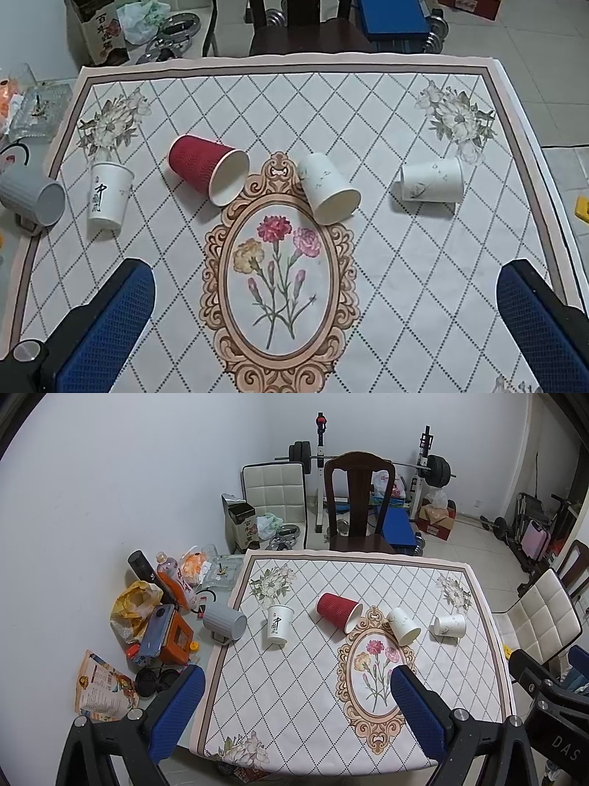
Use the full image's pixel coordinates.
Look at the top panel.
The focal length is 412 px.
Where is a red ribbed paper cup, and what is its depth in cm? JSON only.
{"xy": [207, 166], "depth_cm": 56.6}
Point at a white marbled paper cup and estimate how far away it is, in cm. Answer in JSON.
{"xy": [325, 188], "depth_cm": 56.6}
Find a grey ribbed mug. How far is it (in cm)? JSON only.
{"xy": [33, 196], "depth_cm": 52.3}
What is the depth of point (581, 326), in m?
0.075
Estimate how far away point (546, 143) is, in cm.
166.2
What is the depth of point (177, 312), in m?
0.512
